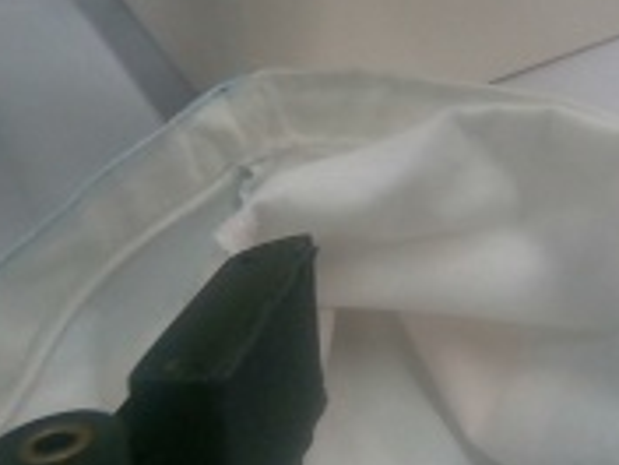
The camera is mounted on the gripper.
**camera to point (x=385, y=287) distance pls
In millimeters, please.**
244

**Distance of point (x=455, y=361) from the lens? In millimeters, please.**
253

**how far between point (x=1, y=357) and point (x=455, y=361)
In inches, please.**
5.3

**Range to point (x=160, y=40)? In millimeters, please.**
440

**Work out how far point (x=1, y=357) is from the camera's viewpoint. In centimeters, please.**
18.3

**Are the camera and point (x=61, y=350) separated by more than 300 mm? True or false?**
false

